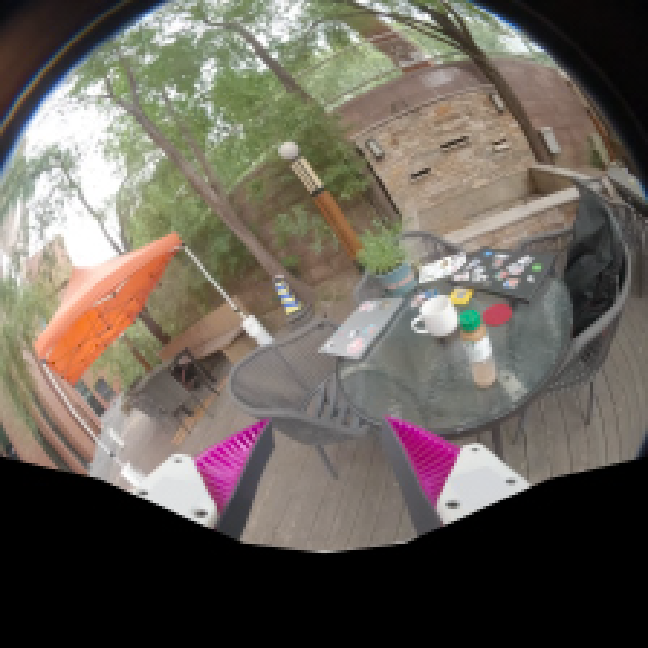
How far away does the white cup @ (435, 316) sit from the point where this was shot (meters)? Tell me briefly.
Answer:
Looks like 0.60 metres.
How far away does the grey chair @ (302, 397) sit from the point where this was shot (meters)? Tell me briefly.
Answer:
Looks like 1.29 metres.
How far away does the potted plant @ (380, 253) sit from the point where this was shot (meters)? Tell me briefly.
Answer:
Looks like 0.91 metres.
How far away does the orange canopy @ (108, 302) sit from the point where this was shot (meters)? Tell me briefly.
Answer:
Looks like 2.45 metres.
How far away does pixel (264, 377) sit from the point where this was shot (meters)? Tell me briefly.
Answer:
Looks like 1.22 metres.
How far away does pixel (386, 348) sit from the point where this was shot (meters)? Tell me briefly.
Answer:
Looks like 0.75 metres.
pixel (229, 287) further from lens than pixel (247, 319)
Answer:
yes
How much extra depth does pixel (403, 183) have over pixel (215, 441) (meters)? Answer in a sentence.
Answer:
Pixel (403, 183) sits 0.79 metres further back.
